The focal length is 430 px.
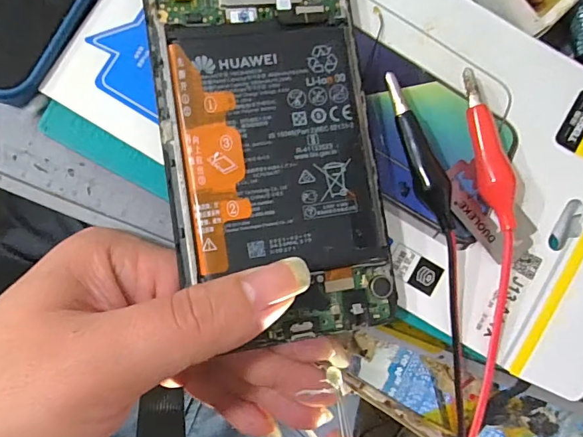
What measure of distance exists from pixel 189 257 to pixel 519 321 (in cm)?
12.5

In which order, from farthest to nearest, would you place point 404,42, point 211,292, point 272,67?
point 404,42 → point 272,67 → point 211,292

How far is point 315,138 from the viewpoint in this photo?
0.15 meters

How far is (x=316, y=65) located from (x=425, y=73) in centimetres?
4.9

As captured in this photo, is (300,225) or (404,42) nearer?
(300,225)

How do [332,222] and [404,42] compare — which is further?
[404,42]

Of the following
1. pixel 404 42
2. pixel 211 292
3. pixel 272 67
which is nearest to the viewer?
pixel 211 292

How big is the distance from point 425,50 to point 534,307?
0.11 meters

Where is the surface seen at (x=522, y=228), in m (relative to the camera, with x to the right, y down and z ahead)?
(0.089, 0.004, 0.168)

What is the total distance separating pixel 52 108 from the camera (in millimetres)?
154

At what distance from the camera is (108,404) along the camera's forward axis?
0.366ft

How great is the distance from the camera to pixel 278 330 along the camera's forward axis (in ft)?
0.47

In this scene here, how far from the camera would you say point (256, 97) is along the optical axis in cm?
14.7

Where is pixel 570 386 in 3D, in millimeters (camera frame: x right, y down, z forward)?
(107, 65, 167)

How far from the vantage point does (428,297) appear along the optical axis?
0.16m

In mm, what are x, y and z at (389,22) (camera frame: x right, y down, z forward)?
(38, -77, 171)

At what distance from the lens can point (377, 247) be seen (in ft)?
0.48

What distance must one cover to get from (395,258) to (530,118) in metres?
0.08

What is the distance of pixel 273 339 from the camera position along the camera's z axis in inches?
5.62

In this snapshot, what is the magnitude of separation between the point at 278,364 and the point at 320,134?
84 millimetres

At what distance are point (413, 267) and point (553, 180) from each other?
6.6cm

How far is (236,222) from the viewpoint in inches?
5.58
